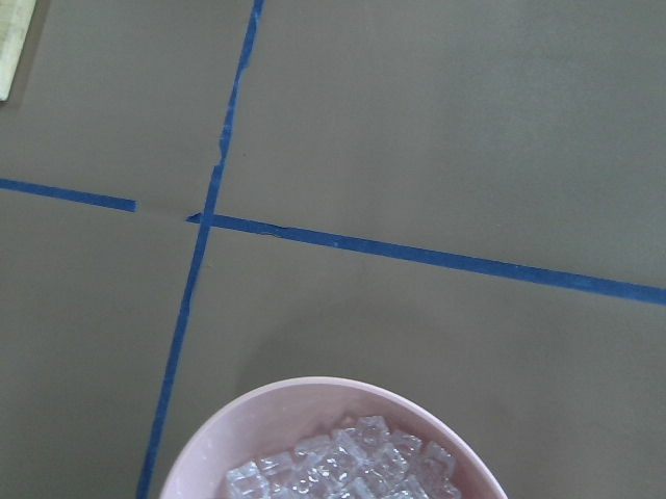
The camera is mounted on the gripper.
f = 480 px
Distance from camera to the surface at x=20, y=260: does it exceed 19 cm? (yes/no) yes
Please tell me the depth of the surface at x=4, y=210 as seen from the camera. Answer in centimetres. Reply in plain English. The estimated depth of the surface at x=4, y=210 from the camera is 46.2 cm.
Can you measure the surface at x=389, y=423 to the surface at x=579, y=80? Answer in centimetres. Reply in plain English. The straight-line distance between the surface at x=389, y=423 and the surface at x=579, y=80 is 26.5 cm.
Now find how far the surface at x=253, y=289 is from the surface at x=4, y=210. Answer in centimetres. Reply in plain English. Measured in 3D, the distance from the surface at x=4, y=210 to the surface at x=253, y=289 is 27.8 cm.
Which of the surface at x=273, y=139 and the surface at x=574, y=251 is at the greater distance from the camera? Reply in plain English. Of the surface at x=273, y=139 and the surface at x=574, y=251, the more remote from the camera is the surface at x=273, y=139.
